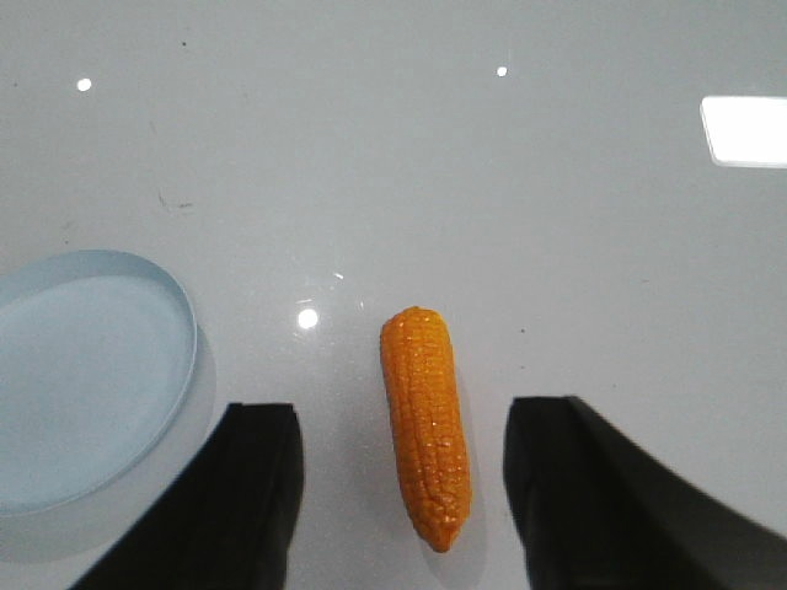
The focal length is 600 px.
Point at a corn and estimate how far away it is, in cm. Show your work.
Pixel: (427, 422)
Edges: (410, 308), (445, 552)
Apparent span = √((445 − 410)² + (552 − 308)²) = 246 px
True span ≈ 13.5 cm
Distance from the camera = focal length × true span ÷ apparent span = 600 × 13.5 ÷ 246 = 32.9 cm
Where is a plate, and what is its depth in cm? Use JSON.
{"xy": [86, 375], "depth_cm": 40.3}
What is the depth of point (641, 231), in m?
0.438
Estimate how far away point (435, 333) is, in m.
0.357
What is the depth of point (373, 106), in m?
0.531
